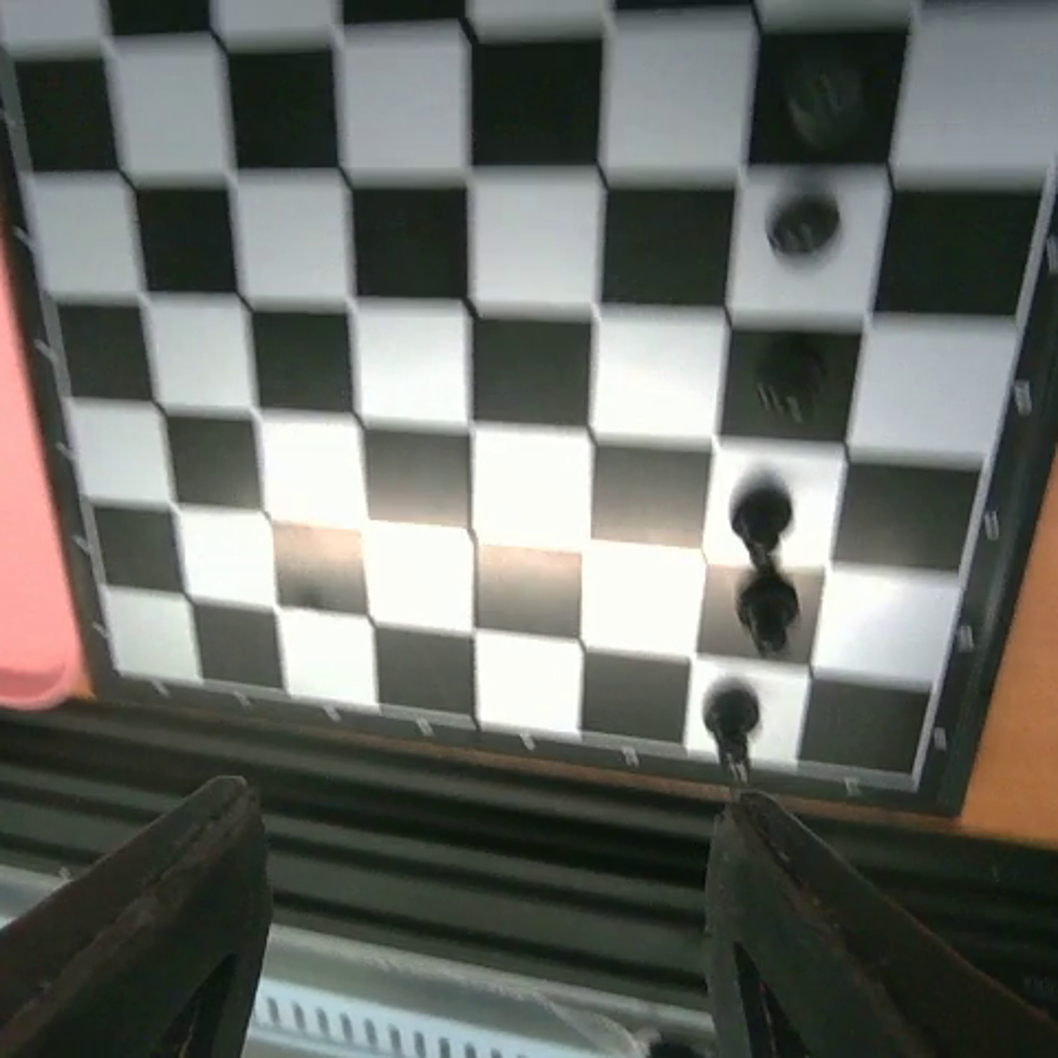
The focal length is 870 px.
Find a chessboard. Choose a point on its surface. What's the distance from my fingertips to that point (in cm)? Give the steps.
Where the fingertips would meet: pixel (495, 833), depth ≈ 9.5 cm
Chessboard: pixel (545, 375), depth ≈ 22.3 cm
Ahead = object depth - fingertip depth = 22.3 - 9.5 = 12.8 cm
Right of the fingertips ≈ 1.4 cm
Down from the fingertips ≈ -7.3 cm
Distance = sqrt(ahead^2 + right^2 + down^2) = sqrt(12.8^2 + 1.4^2 + (-7.3)^2) = 14.8 cm
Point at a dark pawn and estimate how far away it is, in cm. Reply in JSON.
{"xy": [765, 607], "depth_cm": 22.3}
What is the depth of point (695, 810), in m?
0.284
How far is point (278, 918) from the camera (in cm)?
35.0
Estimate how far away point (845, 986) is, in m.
0.064
